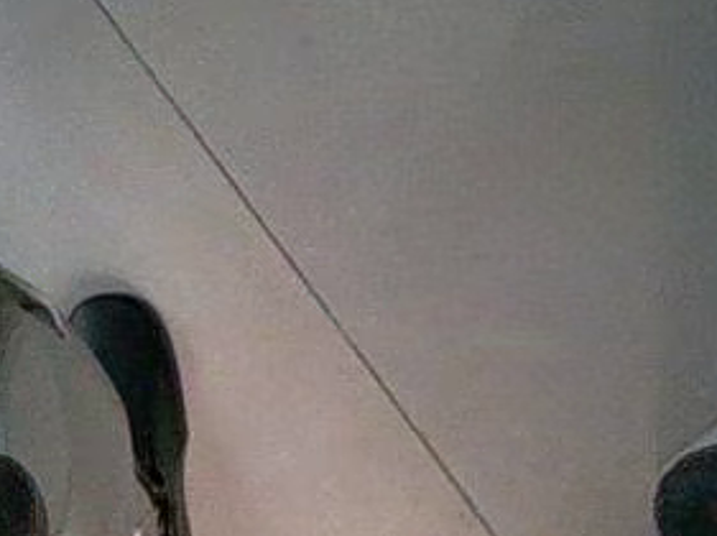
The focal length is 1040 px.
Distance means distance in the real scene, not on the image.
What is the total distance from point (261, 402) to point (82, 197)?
0.16m

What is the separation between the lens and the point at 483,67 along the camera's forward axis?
2.041ft

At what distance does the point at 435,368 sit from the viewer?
0.60 meters

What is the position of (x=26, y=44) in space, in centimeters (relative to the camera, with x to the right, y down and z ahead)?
(-19.4, -12.9, 60.5)

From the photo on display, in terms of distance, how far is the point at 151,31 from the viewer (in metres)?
0.61

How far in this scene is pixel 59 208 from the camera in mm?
602

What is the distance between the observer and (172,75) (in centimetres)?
61.0

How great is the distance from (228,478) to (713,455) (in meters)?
0.52

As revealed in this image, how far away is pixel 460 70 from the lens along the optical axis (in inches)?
24.45

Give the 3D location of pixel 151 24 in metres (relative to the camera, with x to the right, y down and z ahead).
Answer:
(-0.121, -0.140, 0.611)

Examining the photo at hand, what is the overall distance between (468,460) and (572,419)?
0.219 feet

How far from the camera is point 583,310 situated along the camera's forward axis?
0.61 meters

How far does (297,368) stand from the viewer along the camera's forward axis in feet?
1.97

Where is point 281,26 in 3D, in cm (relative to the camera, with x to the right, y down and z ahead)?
(-4.6, -13.9, 61.6)

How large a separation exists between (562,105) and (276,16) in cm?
17.6

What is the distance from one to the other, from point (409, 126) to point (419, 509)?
0.741 feet

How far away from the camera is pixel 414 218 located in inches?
24.08

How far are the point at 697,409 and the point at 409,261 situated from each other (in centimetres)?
19.3
